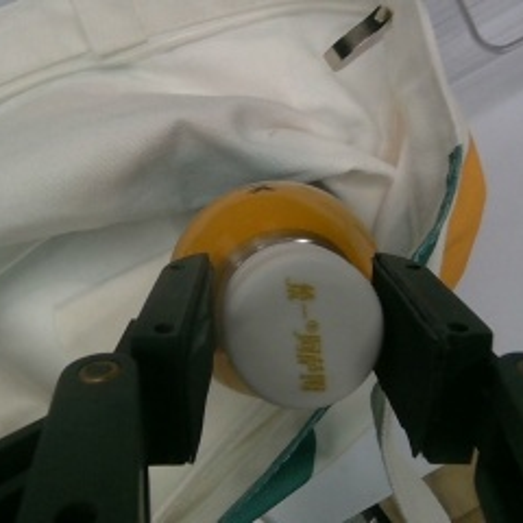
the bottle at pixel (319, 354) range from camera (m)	0.09
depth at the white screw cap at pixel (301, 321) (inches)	3
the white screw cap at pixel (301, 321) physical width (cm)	3
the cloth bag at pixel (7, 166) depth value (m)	0.15
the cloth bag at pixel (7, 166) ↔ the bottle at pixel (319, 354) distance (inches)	5
